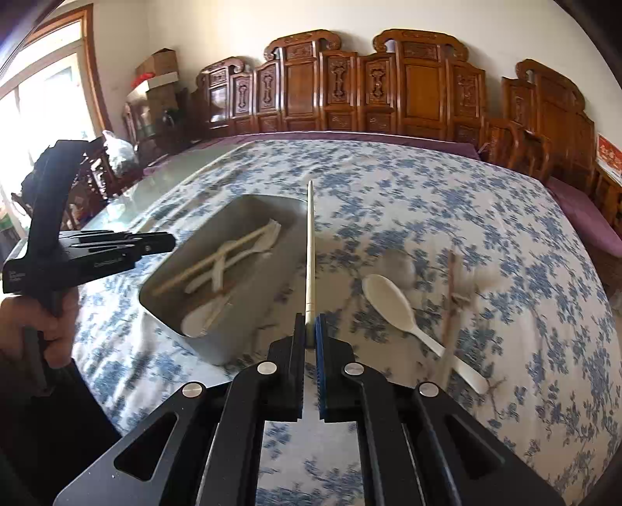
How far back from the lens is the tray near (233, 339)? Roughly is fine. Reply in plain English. The range from the camera to the tray near (233, 339) is 19 centimetres.
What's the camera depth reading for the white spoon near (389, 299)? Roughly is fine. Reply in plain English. From the look of it, the white spoon near (389, 299) is 21 centimetres from the camera.
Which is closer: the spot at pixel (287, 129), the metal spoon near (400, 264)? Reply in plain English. Between the spot at pixel (287, 129) and the metal spoon near (400, 264), the lens is nearest to the metal spoon near (400, 264).
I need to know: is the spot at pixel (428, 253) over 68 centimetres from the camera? No
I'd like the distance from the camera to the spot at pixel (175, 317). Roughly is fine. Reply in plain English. The spot at pixel (175, 317) appears at a camera distance of 25 centimetres.
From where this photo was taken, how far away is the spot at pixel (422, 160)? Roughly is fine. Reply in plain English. The camera's distance to the spot at pixel (422, 160) comes out to 50 centimetres.
